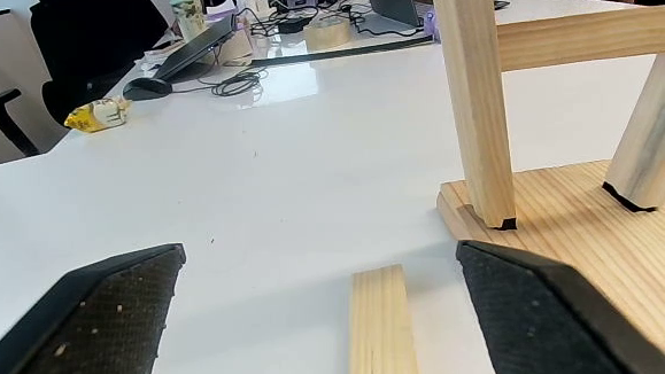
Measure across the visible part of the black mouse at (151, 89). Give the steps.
True span ≈ 9.9 cm
Opposite edges: (124, 89), (171, 89)
Span in the image = 171 - 124 = 47 px
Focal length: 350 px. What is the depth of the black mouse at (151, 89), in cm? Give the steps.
Distance from the camera = focal length · true span / span in the image = 350 · 9.9 / 47 = 73.7 cm
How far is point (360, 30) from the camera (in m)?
0.880
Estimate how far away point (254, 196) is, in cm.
35.8
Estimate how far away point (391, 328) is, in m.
0.188
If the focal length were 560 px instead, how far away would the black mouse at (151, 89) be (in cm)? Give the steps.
Distance from the camera = focal length · true span / span in the image = 560 · 9.9 / 47 = 118.0 cm
